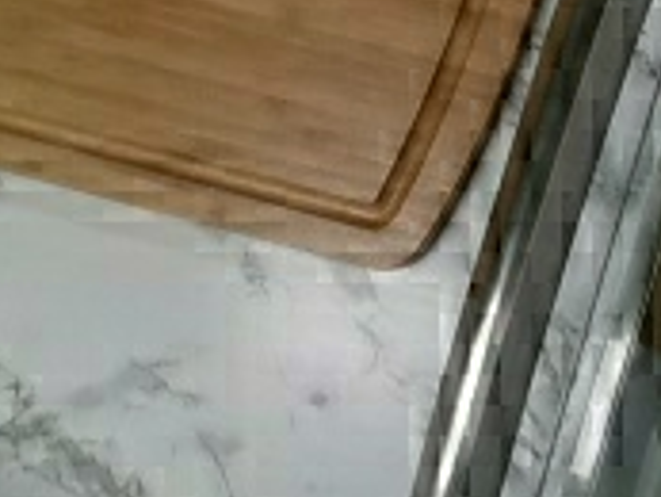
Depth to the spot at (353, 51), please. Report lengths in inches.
17.5in from the camera.

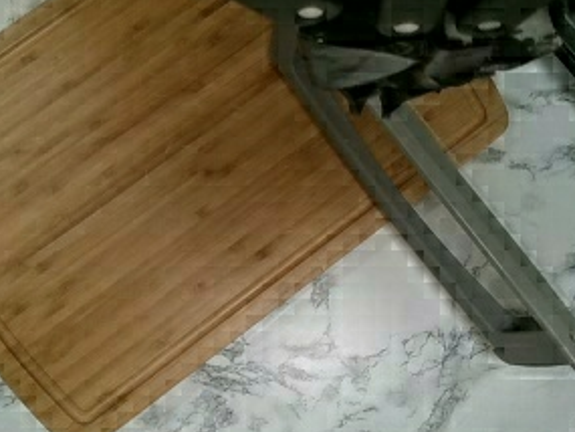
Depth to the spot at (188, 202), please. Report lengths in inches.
17.8in from the camera.

